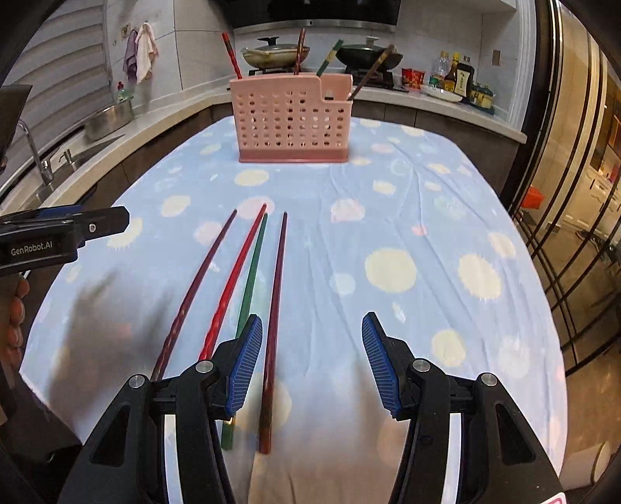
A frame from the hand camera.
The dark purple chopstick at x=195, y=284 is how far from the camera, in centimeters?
20.6
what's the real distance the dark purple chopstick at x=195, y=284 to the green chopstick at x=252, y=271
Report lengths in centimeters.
5.6
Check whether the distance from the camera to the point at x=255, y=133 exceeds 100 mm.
yep
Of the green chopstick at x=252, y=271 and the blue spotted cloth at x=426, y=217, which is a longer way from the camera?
blue spotted cloth
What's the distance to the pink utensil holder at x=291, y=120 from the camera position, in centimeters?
31.7
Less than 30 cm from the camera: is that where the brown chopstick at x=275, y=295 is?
yep
